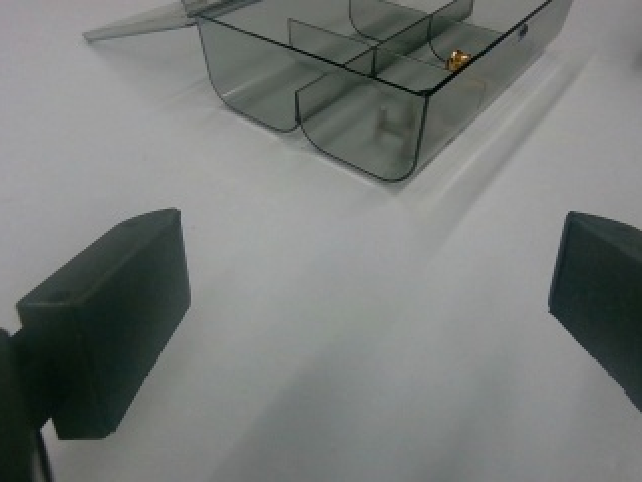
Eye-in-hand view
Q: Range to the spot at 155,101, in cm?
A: Looks like 23.6 cm.
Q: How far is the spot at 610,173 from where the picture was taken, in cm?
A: 19.1 cm or so.
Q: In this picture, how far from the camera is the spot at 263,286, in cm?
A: The spot at 263,286 sits about 15.0 cm away.
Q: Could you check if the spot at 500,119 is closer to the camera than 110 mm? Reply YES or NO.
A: NO.
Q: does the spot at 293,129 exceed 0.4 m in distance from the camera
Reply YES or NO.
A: NO.
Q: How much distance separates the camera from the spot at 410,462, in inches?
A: Around 4.3 in.
